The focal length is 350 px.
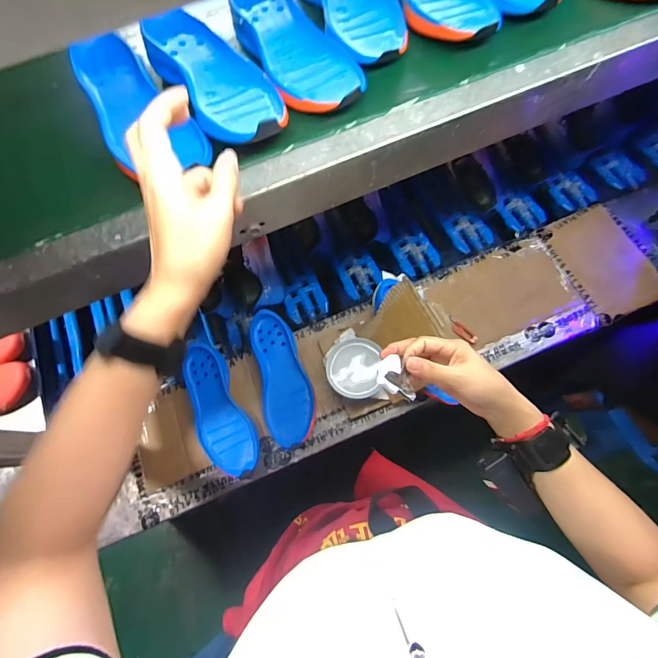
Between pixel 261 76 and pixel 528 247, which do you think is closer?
pixel 261 76

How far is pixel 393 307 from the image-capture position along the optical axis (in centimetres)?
62.1

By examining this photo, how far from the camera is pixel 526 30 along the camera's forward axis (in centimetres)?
45.7

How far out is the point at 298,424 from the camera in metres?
0.650

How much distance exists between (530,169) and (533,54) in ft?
1.473

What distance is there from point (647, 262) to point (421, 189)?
1.722 feet

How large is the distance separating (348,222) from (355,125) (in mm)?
389

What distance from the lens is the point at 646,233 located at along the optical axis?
0.774 meters

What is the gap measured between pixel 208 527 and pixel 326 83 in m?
1.466

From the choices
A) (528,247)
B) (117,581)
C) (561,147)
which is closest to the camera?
(528,247)

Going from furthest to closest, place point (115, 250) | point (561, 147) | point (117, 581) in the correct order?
point (117, 581)
point (561, 147)
point (115, 250)

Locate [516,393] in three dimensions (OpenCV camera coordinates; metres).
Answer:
(0.197, 0.068, 0.367)

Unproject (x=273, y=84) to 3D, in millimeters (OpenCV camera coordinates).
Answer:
(-67, -292, 418)

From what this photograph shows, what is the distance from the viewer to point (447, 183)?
855 millimetres

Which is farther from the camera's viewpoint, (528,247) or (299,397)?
(528,247)

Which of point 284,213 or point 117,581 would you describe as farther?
point 117,581

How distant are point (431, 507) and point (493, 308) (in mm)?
448

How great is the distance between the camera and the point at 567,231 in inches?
29.94

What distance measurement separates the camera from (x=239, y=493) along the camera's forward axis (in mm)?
1381

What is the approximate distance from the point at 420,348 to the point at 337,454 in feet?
3.633

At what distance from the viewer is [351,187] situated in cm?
44.9

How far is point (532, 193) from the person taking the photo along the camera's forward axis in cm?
85.6

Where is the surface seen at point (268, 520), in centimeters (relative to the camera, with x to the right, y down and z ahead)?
(-23.6, 74.9, 136.8)
